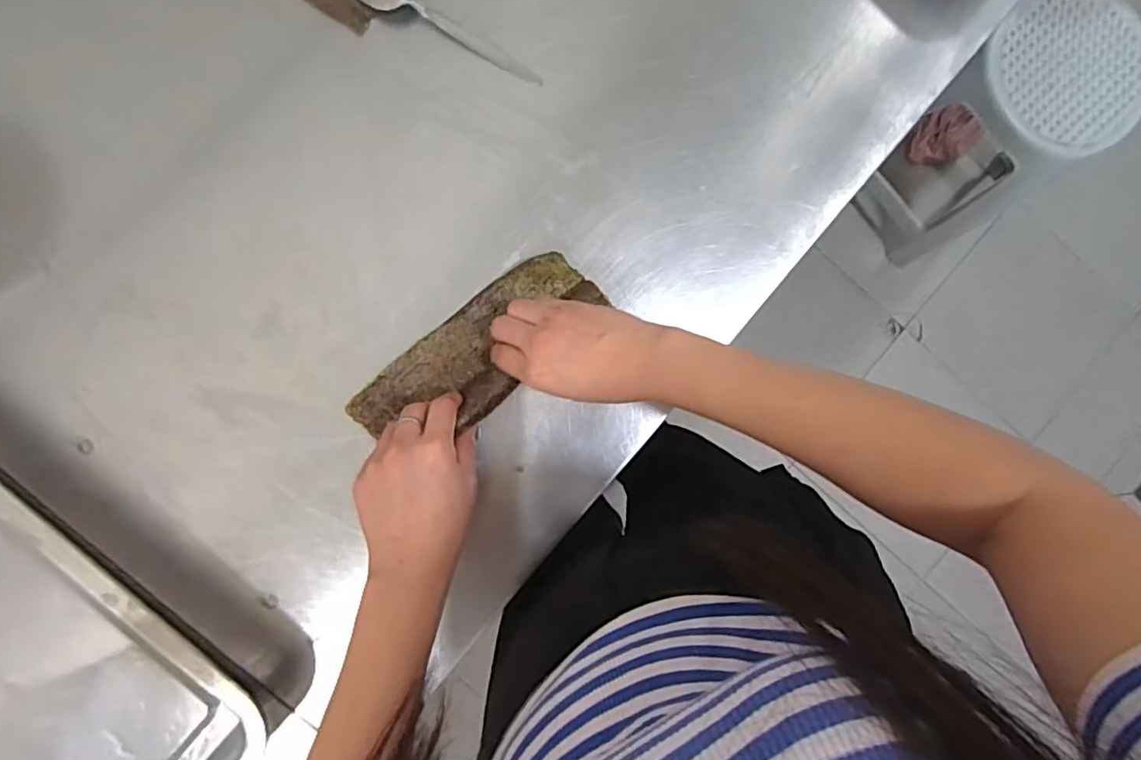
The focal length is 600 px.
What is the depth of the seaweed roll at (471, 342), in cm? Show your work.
Edges: (374, 439), (579, 271)
Real span: about 20.2 cm
Span in pixels = sqrt((579 - 374)^2 + (439 - 271)^2) = 265 px
Distance = focal length * real span / span in pixels = 600 * 20.2 / 265 = 45.7 cm
